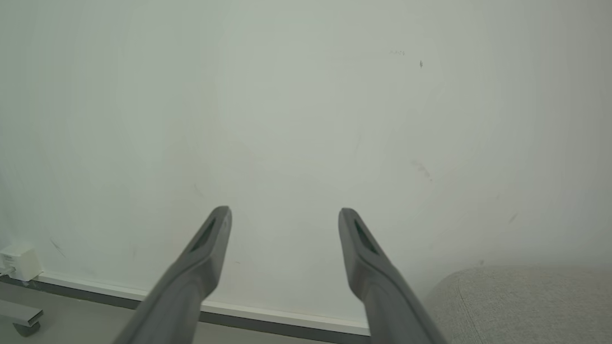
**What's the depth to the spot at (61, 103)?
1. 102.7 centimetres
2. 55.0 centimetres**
2.

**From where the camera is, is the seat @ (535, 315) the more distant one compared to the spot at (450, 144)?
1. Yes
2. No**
2.

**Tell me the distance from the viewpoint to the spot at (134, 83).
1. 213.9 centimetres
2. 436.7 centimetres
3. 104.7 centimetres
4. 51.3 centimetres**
4.

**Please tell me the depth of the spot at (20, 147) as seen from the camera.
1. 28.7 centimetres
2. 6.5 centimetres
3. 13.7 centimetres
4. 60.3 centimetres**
4.

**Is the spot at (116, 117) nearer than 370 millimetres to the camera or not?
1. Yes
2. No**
2.

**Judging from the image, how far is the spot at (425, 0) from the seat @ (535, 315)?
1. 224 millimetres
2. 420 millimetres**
2.

